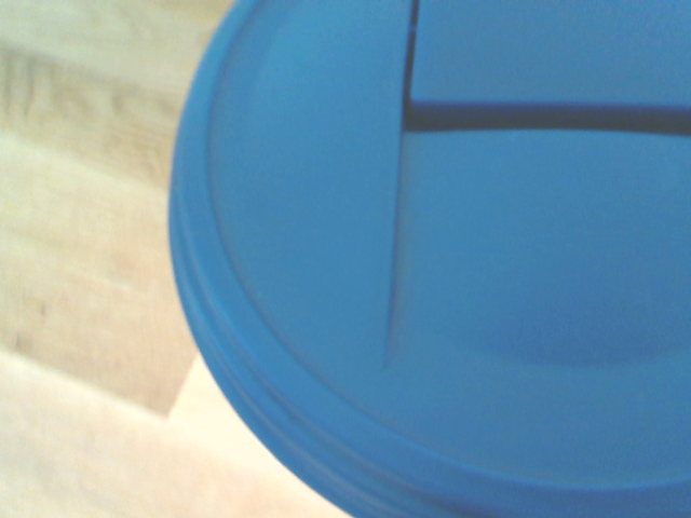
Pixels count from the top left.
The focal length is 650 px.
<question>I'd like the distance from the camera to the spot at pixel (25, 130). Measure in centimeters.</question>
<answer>Somewhere near 35.3cm.</answer>
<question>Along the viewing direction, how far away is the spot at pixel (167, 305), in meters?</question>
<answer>Approximately 0.316m.</answer>
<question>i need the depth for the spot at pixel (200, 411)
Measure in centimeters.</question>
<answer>Estimated at 29.9cm.</answer>
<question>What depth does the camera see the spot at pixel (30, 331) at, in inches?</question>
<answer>It's about 12.4in away.</answer>
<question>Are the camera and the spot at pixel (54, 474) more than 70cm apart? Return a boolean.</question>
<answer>False</answer>
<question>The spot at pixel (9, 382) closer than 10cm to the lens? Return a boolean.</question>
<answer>False</answer>
